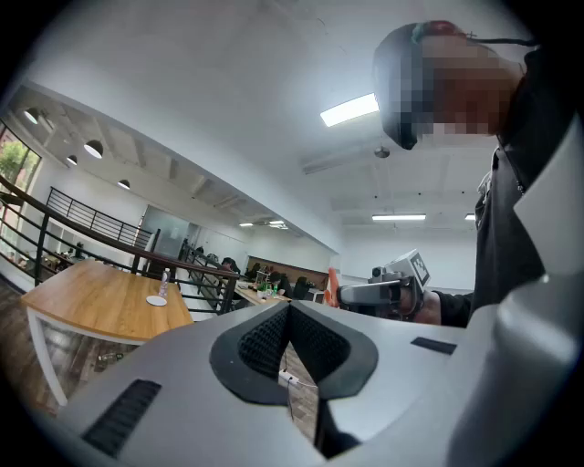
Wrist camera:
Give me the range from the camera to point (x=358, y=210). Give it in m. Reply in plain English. Its depth is about 3.0 m.
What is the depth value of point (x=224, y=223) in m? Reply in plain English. Somewhere near 6.0 m.
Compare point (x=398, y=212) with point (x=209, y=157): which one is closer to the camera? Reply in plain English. It looks like point (x=209, y=157) is nearer.
